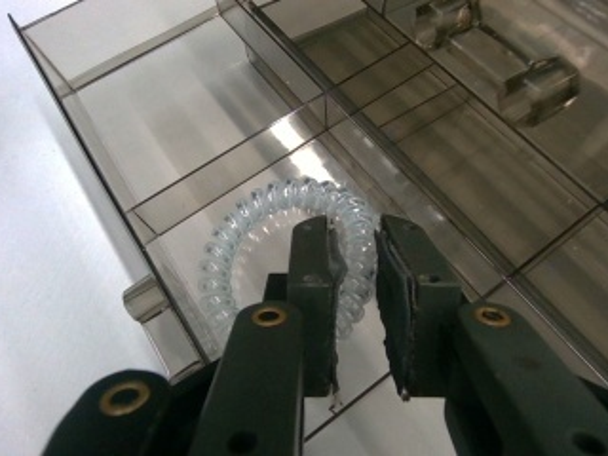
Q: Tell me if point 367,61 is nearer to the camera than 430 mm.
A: Yes
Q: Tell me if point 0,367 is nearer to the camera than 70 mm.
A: No
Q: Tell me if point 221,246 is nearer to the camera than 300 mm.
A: Yes
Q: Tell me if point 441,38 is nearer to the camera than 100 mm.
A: Yes
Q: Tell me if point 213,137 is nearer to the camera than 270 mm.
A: Yes
